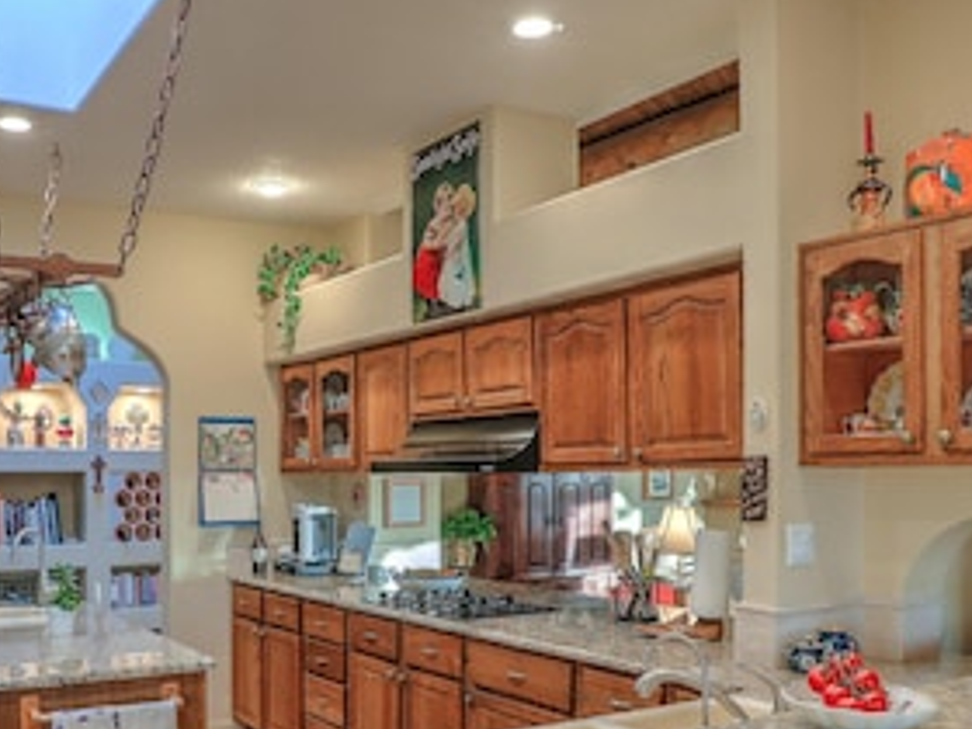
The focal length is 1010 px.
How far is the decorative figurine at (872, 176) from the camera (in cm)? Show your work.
Edges: (875, 117), (855, 225)
Real size: about 29.9 cm
Size in the image = sqrt((875 - 855)^2 + (225 - 117)^2) = 110 px
Depth = focal length * real size / size in the image = 1010 * 29.9 / 110 = 274.5 cm
